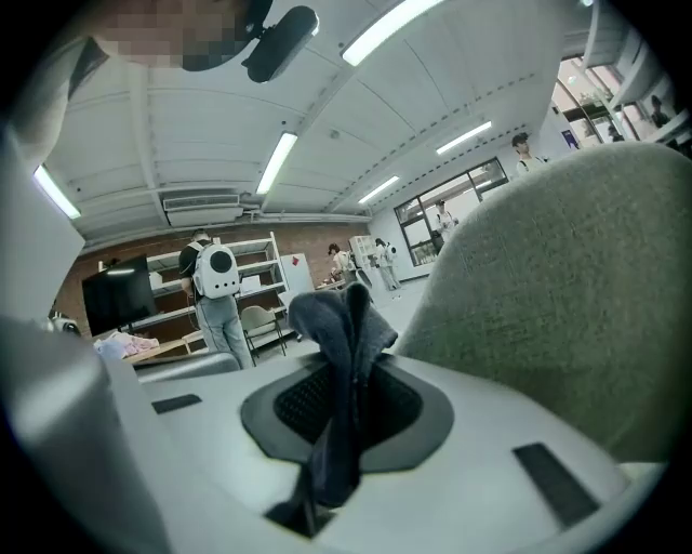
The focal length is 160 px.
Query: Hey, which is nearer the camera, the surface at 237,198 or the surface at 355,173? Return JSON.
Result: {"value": "surface at 237,198"}
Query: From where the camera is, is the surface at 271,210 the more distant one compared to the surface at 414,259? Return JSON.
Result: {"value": false}
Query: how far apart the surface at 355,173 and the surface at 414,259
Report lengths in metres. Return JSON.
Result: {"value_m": 3.18}
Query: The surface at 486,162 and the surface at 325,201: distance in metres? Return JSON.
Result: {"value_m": 4.57}
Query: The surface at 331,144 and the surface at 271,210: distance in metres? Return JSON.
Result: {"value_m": 2.29}
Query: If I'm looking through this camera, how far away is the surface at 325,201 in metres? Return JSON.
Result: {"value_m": 4.36}
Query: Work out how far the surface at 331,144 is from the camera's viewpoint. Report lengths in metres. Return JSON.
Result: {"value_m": 2.32}
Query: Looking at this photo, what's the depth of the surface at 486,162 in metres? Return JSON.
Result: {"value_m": 3.10}
